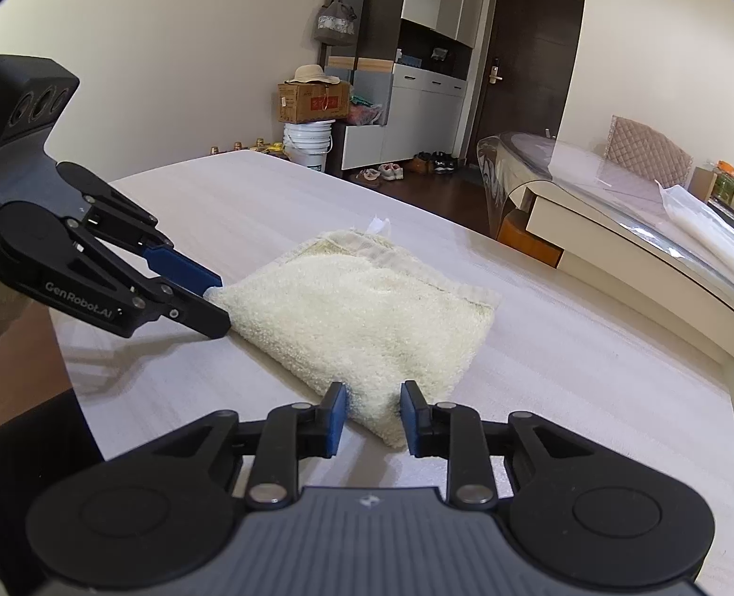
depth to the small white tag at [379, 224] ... 35 cm
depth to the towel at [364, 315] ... 20 cm
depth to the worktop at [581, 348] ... 23 cm
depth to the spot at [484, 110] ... 297 cm
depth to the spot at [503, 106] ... 283 cm
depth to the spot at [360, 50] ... 210 cm
